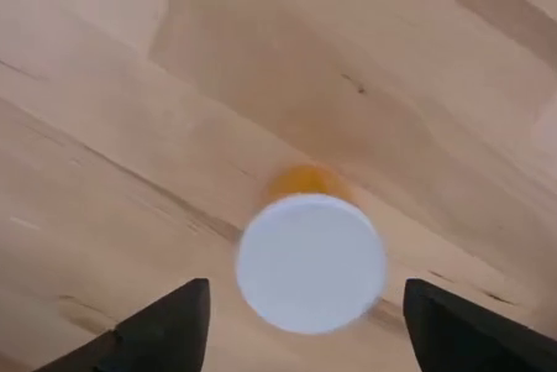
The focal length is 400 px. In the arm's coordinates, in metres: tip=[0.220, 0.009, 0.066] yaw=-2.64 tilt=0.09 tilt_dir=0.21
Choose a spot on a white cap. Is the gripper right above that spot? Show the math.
White cap: at (310, 262)
Spot straight below the gripper: (312, 274)
Offset right in the picture: about -0.001 m
Offset up in the picture: about 0.003 m
Picture right, in the arm's axes = (cos(yaw), sin(yaw)) = (cos(-2.64), sin(-2.64)) = (-0.877, -0.481)
Picture up, in the arm's axes = (-sin(yaw), cos(yaw)) = (0.481, -0.877)
Move = offset right * picture right + offset up * picture up = -0.001 * (-0.877, -0.481) + 0.003 * (0.481, -0.877) = (0.002, -0.002) m
Target = tip + move = (0.220, 0.009) + (0.002, -0.002) = (0.222, 0.007) m
Length of the move = sqrt(0.002^2 + (-0.002)^2) = 0.003 m
Lined up (within 0.02 m)? 0.003 < 0.02, so yes
